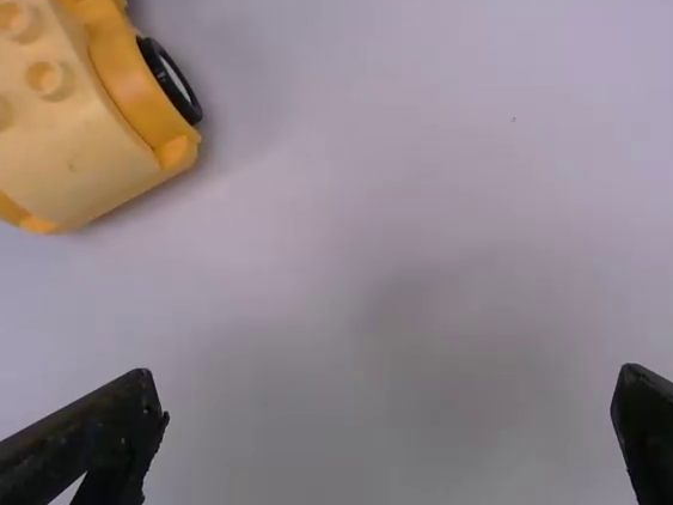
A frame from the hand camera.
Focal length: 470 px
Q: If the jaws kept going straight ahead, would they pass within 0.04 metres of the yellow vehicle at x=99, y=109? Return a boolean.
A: false
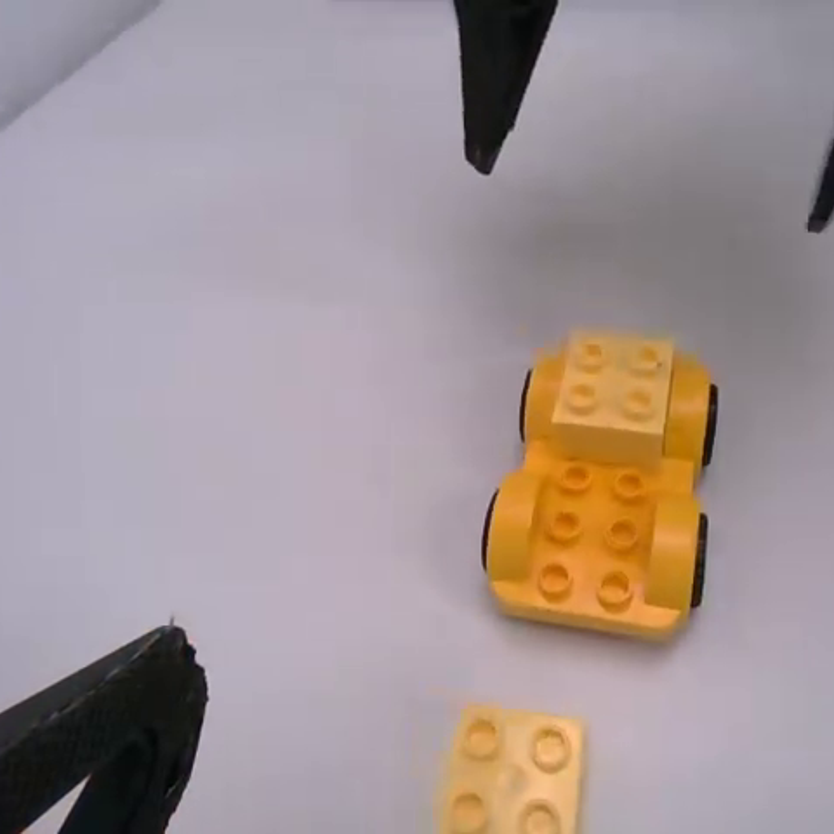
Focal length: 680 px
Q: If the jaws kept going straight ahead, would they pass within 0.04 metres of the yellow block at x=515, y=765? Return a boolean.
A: false
